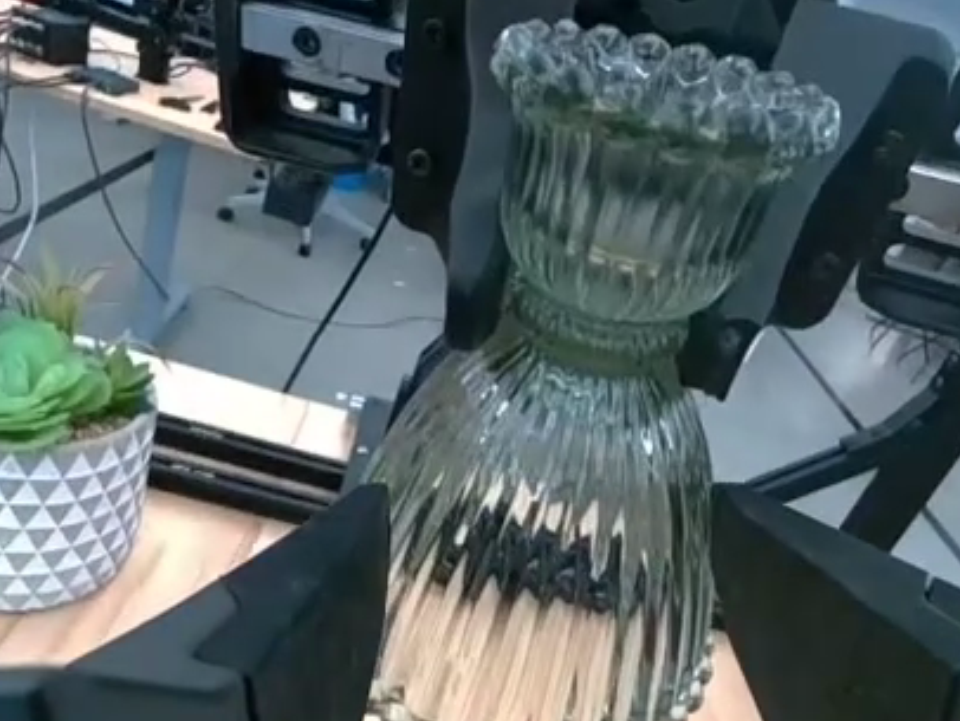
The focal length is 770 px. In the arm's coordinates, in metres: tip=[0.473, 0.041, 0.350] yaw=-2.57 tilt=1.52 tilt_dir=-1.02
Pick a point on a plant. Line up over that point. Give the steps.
Plant: pixel (27, 450)
Spot straight below the gripper: (556, 523)
Gap right in the picture ≈ -0.204 m
Gap up in the picture ≈ 0.268 m
Picture right, in the arm's axes = (cos(yaw), sin(yaw)) = (cos(-2.57), sin(-2.57)) = (-0.841, -0.541)
Picture up, in the arm's axes = (-sin(yaw), cos(yaw)) = (0.541, -0.841)
Move = gap right × picture right + gap up × picture up = -0.204 × (-0.841, -0.541) + 0.268 × (0.541, -0.841) = (0.317, -0.115) m
Target = tip + move = (0.473, 0.041) + (0.317, -0.115) = (0.790, -0.074) m
Length of the move = √(0.317² + (-0.115)²) = 0.337 m
Lined up already (within 0.02 m)? 0.337 ≥ 0.02, so no
